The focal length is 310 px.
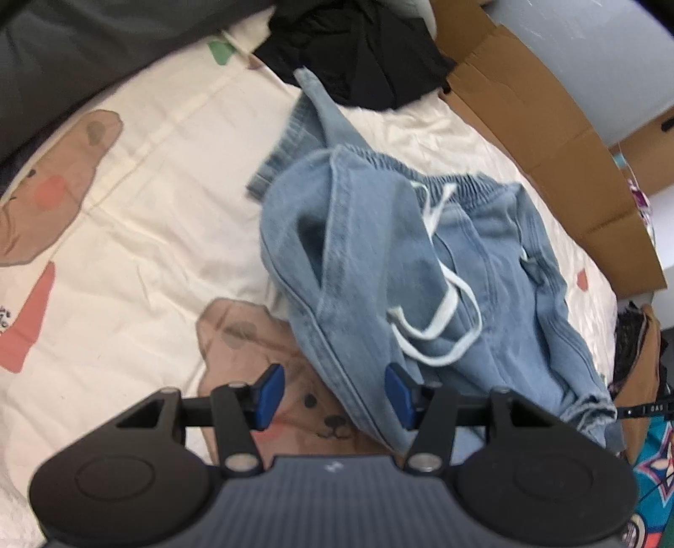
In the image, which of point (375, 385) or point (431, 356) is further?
point (431, 356)

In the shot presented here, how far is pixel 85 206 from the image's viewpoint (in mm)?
203

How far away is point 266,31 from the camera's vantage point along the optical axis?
0.30m

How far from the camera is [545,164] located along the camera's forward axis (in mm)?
527

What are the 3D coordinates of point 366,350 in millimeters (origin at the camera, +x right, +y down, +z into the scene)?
(19, 31, 172)

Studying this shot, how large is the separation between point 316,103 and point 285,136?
5.1cm

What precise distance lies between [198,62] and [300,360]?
35.7 cm

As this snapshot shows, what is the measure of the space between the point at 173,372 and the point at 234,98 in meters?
0.28

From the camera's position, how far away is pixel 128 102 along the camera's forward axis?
0.24 meters

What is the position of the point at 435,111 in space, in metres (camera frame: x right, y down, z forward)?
(0.161, -0.283, 0.416)

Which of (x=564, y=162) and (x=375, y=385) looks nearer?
(x=375, y=385)

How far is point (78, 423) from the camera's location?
0.16 m

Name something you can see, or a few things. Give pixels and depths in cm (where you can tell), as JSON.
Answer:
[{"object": "dark grey pillow", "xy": [84, 55]}, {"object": "black garment", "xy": [358, 47], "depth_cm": 31.2}, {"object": "white drawstring", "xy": [438, 329], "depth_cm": 23.0}, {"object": "cream bedsheet", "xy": [148, 190], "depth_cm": 22.9}]

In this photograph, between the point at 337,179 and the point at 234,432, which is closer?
the point at 234,432

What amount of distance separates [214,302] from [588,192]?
72.7 centimetres

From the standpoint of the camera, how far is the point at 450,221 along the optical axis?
311mm

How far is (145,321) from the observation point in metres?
0.21

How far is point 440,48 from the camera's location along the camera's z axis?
50.1 cm
